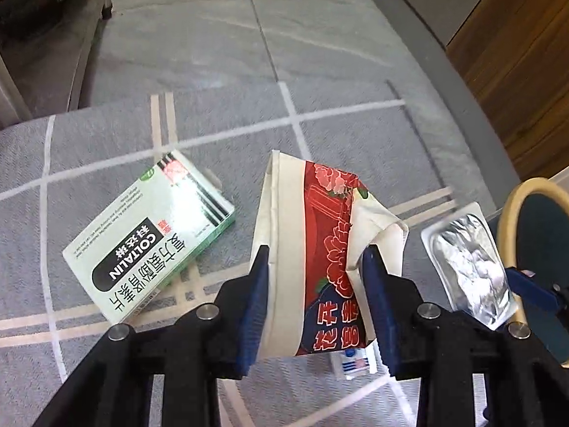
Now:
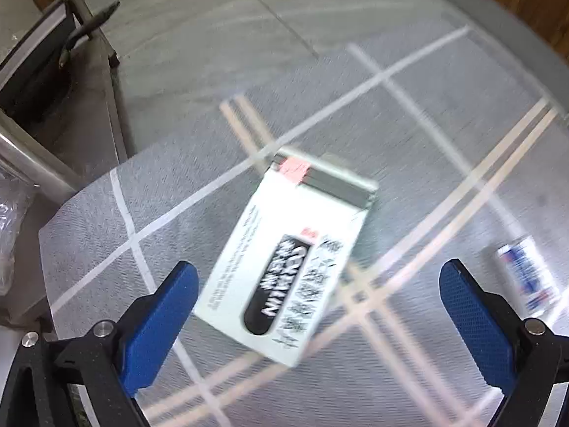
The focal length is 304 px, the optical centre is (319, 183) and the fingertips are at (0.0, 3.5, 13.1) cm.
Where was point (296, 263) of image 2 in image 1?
[146, 245]
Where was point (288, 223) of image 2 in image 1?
[153, 212]
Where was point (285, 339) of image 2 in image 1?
[118, 302]
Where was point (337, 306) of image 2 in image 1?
[171, 295]
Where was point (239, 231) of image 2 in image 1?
[116, 204]
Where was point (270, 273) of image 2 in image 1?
[125, 246]
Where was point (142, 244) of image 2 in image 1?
[49, 185]
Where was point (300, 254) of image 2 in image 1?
[151, 240]
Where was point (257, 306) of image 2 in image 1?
[107, 267]
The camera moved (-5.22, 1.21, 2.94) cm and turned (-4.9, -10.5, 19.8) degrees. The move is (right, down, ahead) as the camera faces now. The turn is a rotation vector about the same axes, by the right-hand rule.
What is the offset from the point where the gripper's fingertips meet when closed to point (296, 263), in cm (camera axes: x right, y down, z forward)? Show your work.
In image 1: (146, 245)
Lens distortion: too large to triangulate
Estimated depth ≈ 17.3 cm
Right of the camera = (x - centre x) * depth / focal length = (296 - 319) * 17.3 / 304 = -1.3 cm
Down from the camera = (y - centre y) * depth / focal length = (263 - 183) * 17.3 / 304 = 4.6 cm
Offset = (right, down, depth) - fingertips = (-1.3, 4.6, 17.3) - (0.0, 3.5, 13.1) = (-1.3, 1.1, 4.2) cm
Between the fingers? no
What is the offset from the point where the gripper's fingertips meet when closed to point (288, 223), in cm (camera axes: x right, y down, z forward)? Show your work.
In image 1: (153, 212)
Lens distortion: too large to triangulate
Estimated depth ≈ 18.3 cm
Right of the camera = (x - centre x) * depth / focal length = (288 - 319) * 18.3 / 304 = -1.9 cm
Down from the camera = (y - centre y) * depth / focal length = (223 - 183) * 18.3 / 304 = 2.4 cm
Offset = (right, down, depth) - fingertips = (-1.9, 2.4, 18.3) - (0.0, 3.5, 13.1) = (-1.9, -1.1, 5.2) cm
Between the fingers? no
